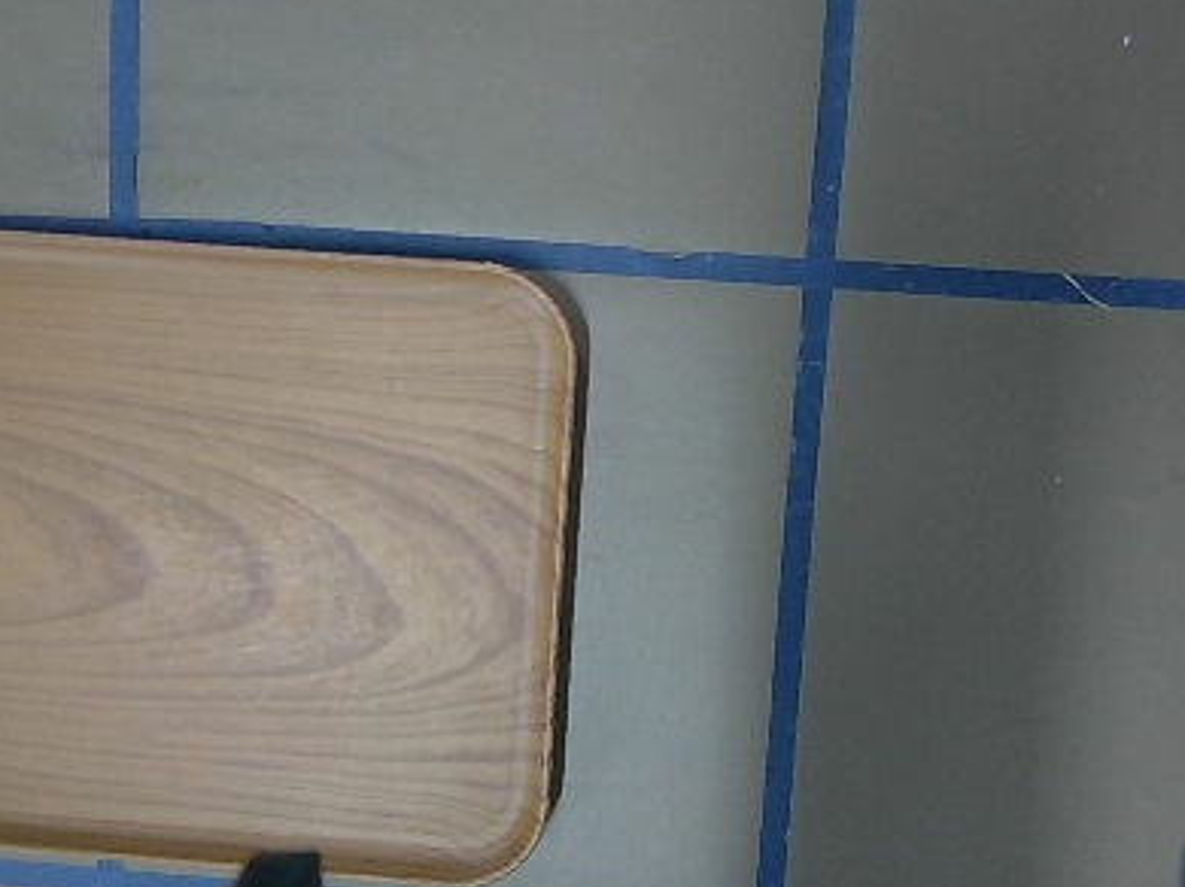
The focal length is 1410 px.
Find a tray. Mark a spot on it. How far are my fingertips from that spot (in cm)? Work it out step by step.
Where the fingertips would meet: pixel (743, 884), depth ≈ 16.0 cm
Tray: pixel (129, 548), depth ≈ 50.5 cm
Ahead = object depth − fingertip depth = 50.5 − 16.0 = 34.5 cm
Right of the fingertips ≈ -19.3 cm
Down from the fingertips ≈ 0.3 cm
Total distance = √(ahead² + right² + down²) = √(34.5² + (-19.3)² + 0.3²) = 39.5 cm
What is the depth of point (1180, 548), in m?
0.49
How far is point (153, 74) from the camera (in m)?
0.49
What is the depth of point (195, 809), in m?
0.51
